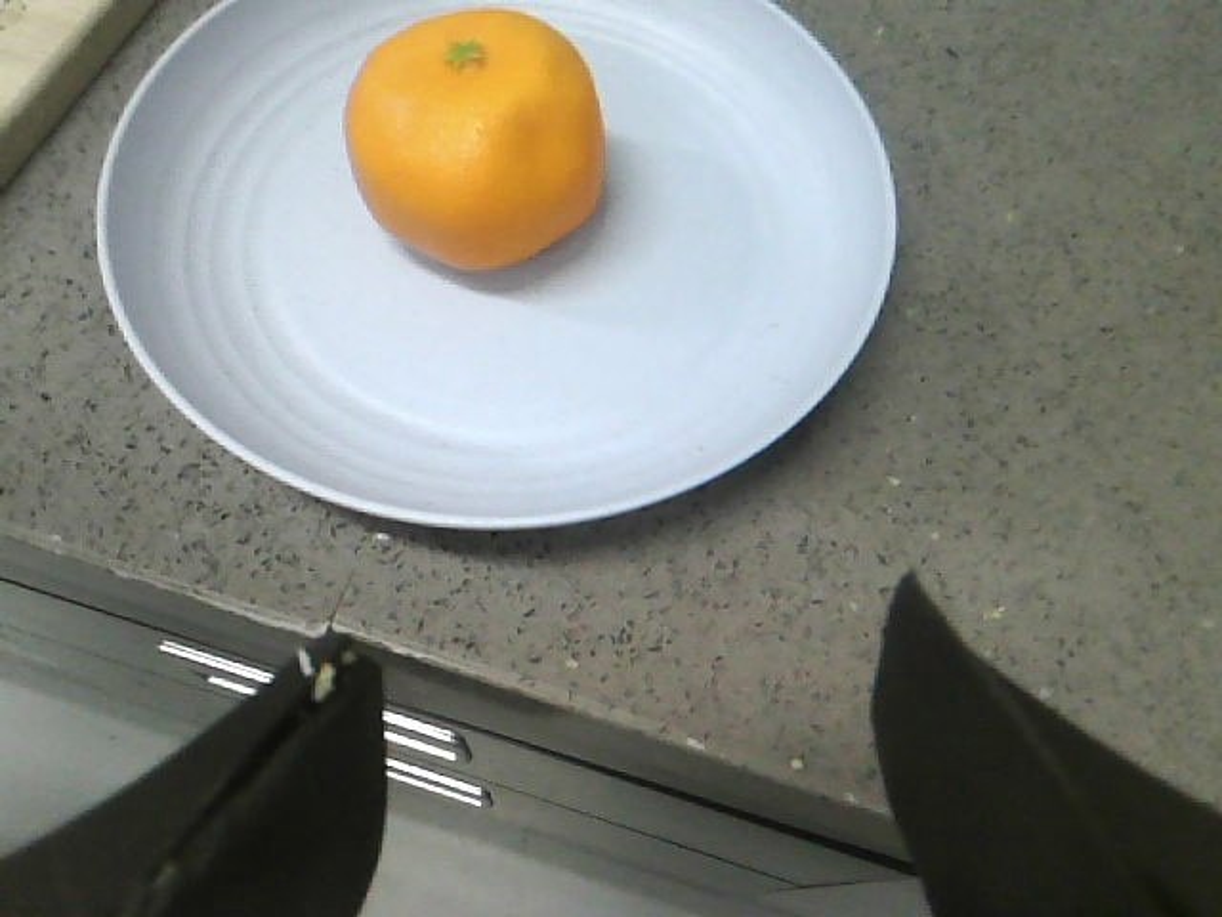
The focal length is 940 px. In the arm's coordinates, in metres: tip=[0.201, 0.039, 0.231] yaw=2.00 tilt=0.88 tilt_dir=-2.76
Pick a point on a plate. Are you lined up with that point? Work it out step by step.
Plate: pixel (579, 383)
Going straight down, the gripper lands at: (602, 830)
Gap right in the image ≈ -0.005 m
Gap up in the image ≈ 0.121 m
Image right, in the arm's axes = (cos(yaw), sin(yaw)) = (cos(2.00), sin(2.00)) = (-0.416, 0.909)
Image up, in the arm's axes = (-sin(yaw), cos(yaw)) = (-0.909, -0.416)
Move = gap right × image right + gap up × image up = -0.005 × (-0.416, 0.909) + 0.121 × (-0.909, -0.416) = (-0.108, -0.055) m
Target = tip + move = (0.201, 0.039) + (-0.108, -0.055) = (0.093, -0.016) m
Distance to move = √((-0.108)² + (-0.055)²) = 0.121 m
Lined up (within 0.02 m)? 0.121 ≥ 0.02, so no
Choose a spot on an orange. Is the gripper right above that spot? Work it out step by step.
Orange: pixel (472, 115)
Going straight down, the gripper lands at: (602, 830)
Gap right in the image ≈ -0.033 m
Gap up in the image ≈ 0.167 m
Image right, in the arm's axes = (cos(yaw), sin(yaw)) = (cos(2.00), sin(2.00)) = (-0.416, 0.909)
Image up, in the arm's axes = (-sin(yaw), cos(yaw)) = (-0.909, -0.416)
Move = gap right × image right + gap up × image up = -0.033 × (-0.416, 0.909) + 0.167 × (-0.909, -0.416) = (-0.138, -0.099) m
Target = tip + move = (0.201, 0.039) + (-0.138, -0.099) = (0.063, -0.060) m
Distance to move = √((-0.138)² + (-0.099)²) = 0.170 m
Lined up (within 0.02 m)? 0.170 ≥ 0.02, so no
